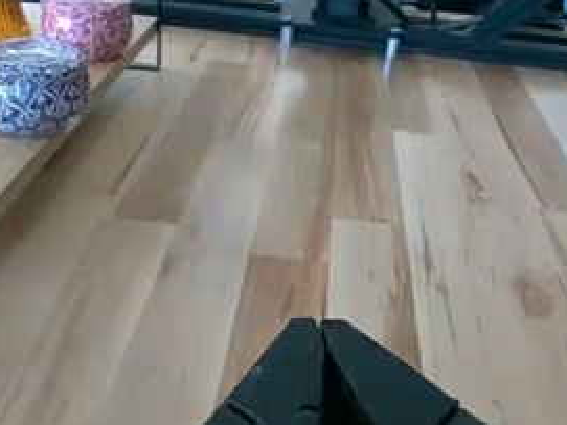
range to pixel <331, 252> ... 38.0 centimetres.
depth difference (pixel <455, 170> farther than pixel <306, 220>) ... 8.1 centimetres.
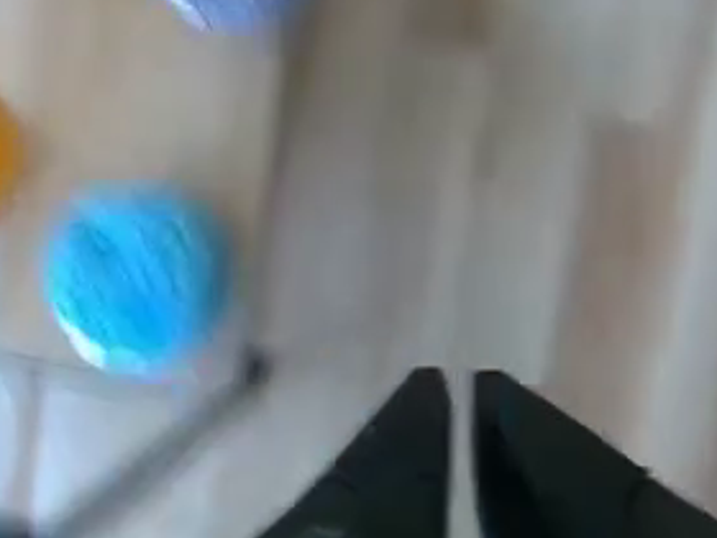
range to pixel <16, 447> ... 38.6 centimetres.
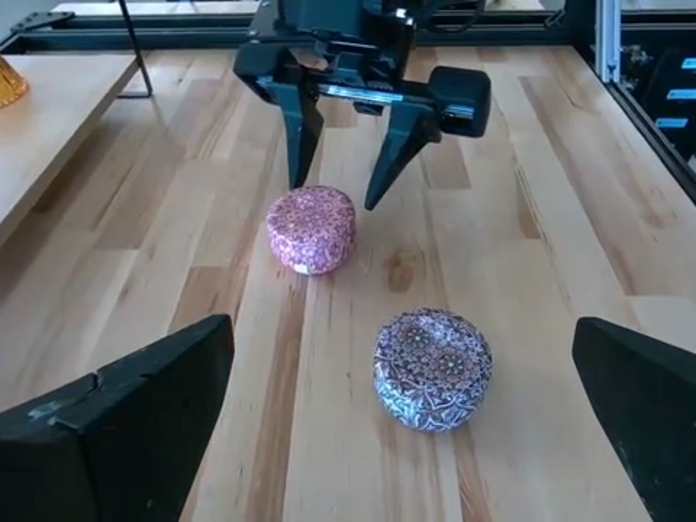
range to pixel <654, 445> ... 8.0 centimetres.
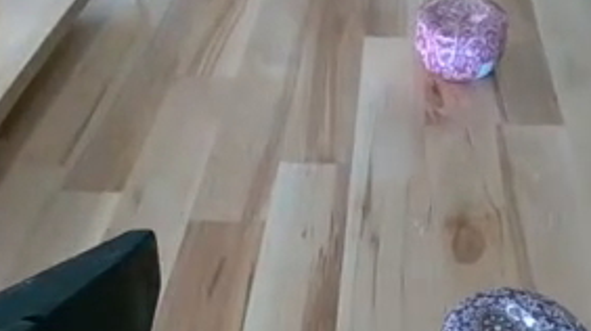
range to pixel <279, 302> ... 33.8 centimetres.
